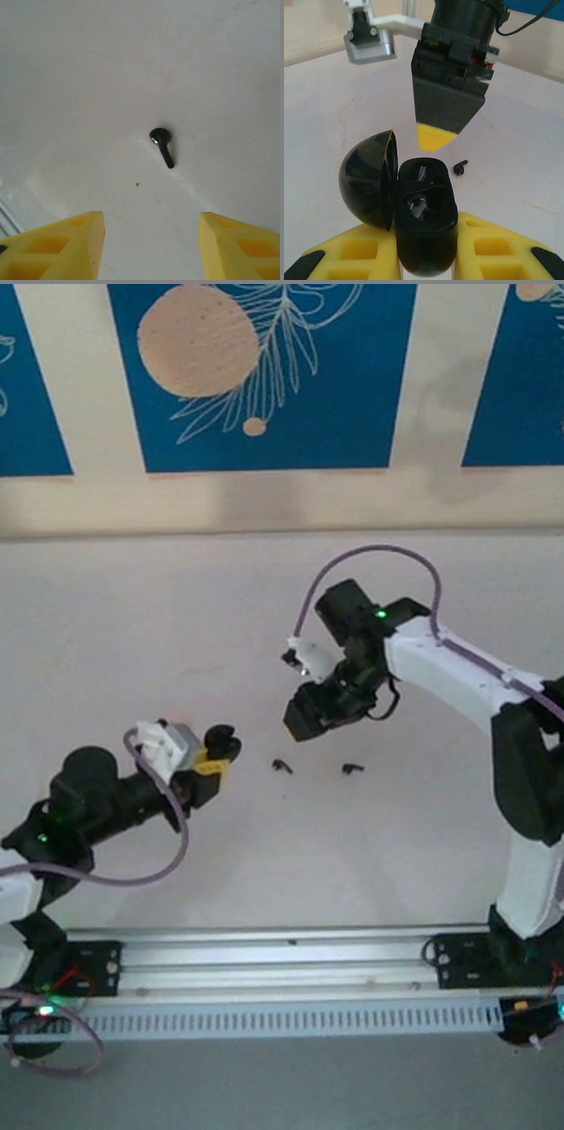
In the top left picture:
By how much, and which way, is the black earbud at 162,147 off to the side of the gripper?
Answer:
right: 0.8 cm
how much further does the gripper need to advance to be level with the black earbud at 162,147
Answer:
7.9 cm
